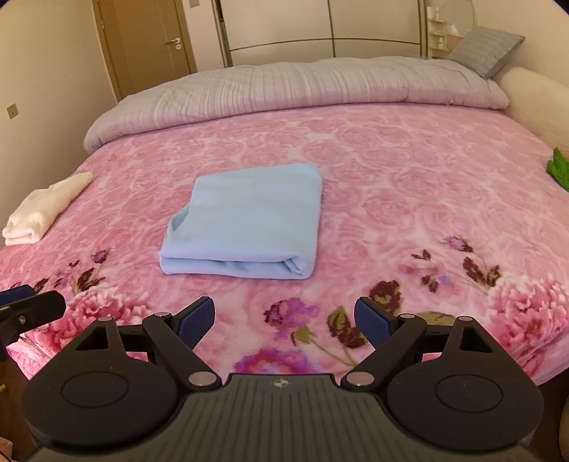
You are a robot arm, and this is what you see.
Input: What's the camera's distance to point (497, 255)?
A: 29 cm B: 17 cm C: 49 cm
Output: A: 29 cm
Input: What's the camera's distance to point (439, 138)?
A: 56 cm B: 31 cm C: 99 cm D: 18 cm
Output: A: 56 cm
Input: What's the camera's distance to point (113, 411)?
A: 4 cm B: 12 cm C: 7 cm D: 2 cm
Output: A: 4 cm
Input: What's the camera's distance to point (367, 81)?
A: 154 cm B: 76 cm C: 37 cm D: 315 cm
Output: B: 76 cm
